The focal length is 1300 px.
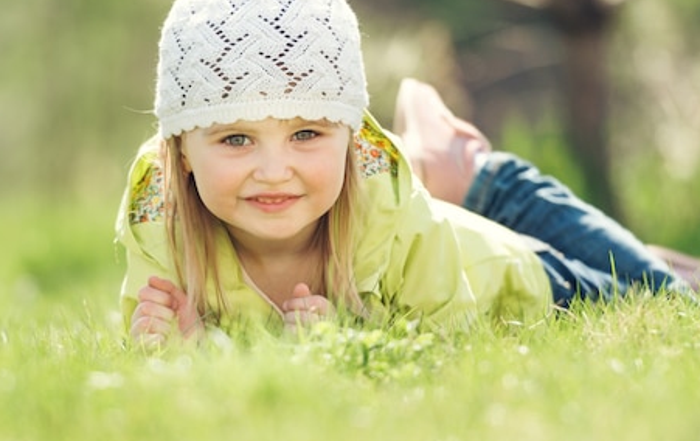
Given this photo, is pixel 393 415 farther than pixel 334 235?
No

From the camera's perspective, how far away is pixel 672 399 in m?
2.06

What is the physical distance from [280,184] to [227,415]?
933mm

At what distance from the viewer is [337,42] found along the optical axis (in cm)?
295

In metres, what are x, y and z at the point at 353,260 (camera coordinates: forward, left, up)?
(3.11, -0.01, -0.09)

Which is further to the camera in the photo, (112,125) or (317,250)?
(112,125)

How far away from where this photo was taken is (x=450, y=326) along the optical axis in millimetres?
2914

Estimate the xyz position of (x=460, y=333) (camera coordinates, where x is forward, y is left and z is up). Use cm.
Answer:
(278, -23, -24)

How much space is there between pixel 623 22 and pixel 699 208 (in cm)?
303

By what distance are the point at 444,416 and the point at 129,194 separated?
1.45 metres

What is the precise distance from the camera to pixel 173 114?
9.71 ft

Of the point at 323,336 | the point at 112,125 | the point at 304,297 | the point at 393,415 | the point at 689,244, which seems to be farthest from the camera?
the point at 112,125

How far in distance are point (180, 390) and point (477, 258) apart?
1.37 meters

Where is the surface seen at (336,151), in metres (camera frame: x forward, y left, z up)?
(2.95, 0.03, 0.16)

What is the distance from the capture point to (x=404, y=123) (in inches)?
161

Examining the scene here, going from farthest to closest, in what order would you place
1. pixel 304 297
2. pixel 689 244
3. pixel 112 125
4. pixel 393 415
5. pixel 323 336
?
1. pixel 112 125
2. pixel 689 244
3. pixel 304 297
4. pixel 323 336
5. pixel 393 415

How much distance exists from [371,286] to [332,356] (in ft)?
2.36

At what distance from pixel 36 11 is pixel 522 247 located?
1276 centimetres

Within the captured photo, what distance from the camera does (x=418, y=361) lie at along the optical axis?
2.44 m

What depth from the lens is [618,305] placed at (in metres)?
2.97

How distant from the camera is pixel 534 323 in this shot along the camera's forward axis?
111 inches

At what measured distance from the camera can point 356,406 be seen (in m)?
2.11

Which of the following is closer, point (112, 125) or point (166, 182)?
point (166, 182)
